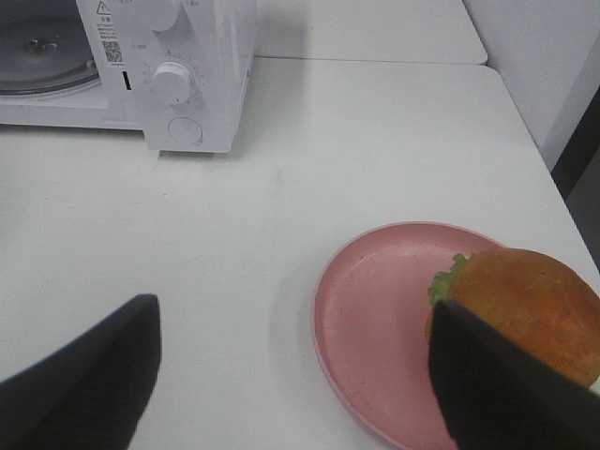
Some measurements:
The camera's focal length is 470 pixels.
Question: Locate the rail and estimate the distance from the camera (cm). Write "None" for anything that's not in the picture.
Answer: None

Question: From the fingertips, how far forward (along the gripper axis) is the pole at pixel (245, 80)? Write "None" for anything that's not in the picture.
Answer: None

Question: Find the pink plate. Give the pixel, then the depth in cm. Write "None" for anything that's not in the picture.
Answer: (375, 320), 38.0 centimetres

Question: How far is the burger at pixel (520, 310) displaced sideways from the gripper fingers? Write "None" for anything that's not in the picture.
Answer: 12.5 centimetres right.

